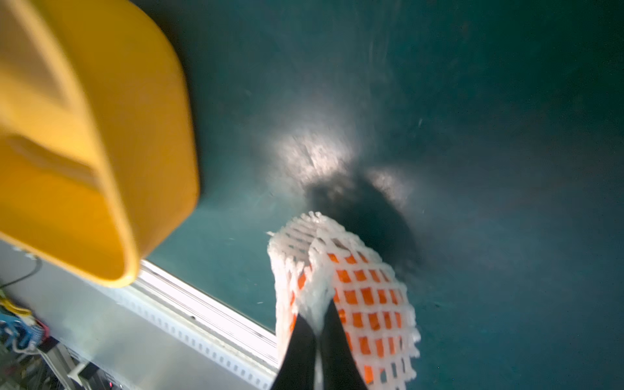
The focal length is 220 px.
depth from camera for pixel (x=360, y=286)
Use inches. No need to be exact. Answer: about 4 in
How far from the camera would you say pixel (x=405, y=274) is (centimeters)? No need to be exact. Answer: about 15 cm
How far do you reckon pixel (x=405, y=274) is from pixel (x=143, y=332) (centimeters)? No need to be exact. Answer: about 41 cm
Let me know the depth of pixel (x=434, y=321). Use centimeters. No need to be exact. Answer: about 16 cm
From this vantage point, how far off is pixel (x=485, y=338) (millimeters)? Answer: about 155 mm
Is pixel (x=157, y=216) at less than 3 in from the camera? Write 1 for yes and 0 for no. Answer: 0
